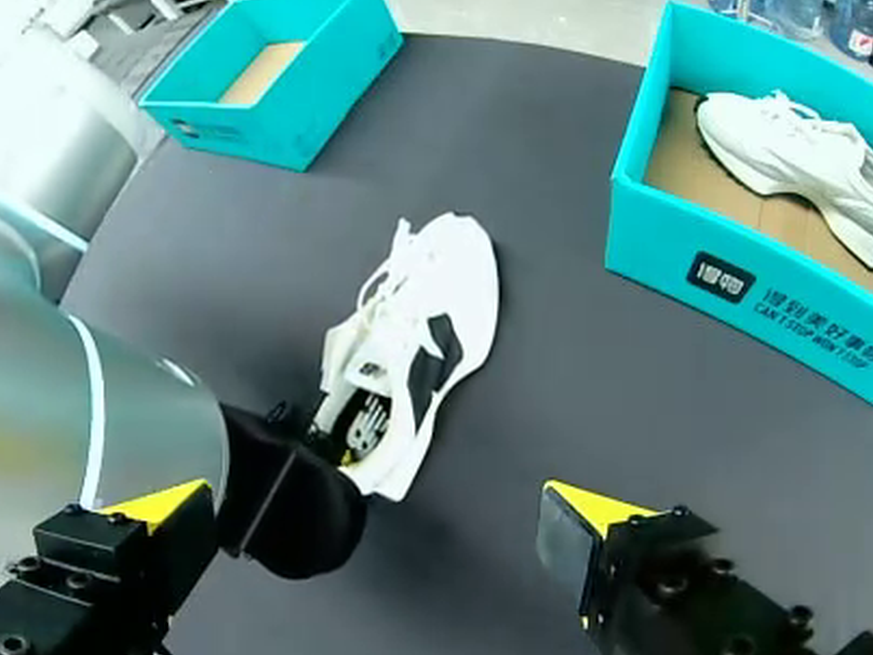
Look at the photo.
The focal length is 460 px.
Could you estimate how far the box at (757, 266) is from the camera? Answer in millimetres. 253 millimetres
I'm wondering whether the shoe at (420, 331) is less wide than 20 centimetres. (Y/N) Y
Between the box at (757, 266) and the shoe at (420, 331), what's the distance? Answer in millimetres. 287 millimetres
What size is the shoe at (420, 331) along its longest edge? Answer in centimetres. 25.0 centimetres
